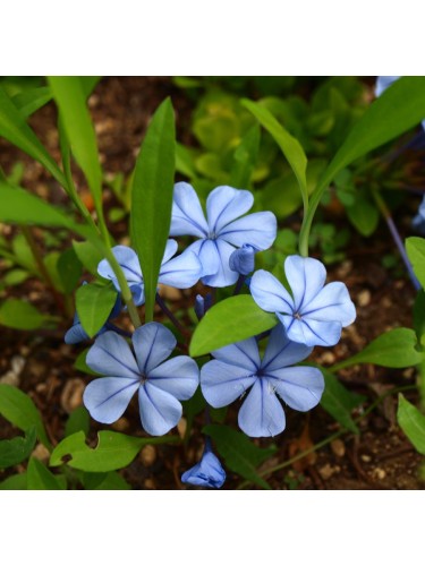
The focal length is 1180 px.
Distance from the blue flower near [262, 382] to the flower cluster near [232, 361], in cm? Number only.
1.1

I'd like the distance from the camera to the green stem near [330, 437]. (Unit: cm) Number only.
39.3

closer to camera: point [105, 339] or the small stone near [73, 394]?
point [105, 339]

